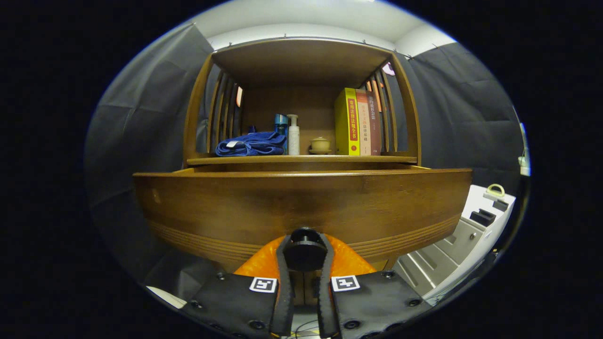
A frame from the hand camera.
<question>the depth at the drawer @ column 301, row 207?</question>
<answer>5.6 inches</answer>
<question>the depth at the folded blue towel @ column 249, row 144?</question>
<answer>14.9 inches</answer>
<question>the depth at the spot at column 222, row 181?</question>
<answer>5.4 inches</answer>
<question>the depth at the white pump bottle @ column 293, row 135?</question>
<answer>23.1 inches</answer>
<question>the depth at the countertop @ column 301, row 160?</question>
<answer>11.6 inches</answer>
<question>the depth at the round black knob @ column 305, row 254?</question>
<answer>4.1 inches</answer>
